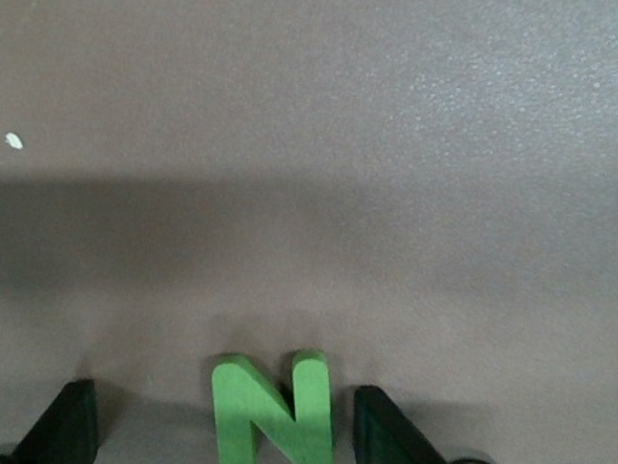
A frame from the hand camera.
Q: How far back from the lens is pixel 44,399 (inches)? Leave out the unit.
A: 5.9
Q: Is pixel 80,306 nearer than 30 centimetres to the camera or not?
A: yes
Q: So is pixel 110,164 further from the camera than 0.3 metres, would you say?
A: no
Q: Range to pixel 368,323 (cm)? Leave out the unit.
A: 14.7
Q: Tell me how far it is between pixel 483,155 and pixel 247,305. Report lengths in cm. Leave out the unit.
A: 7.2
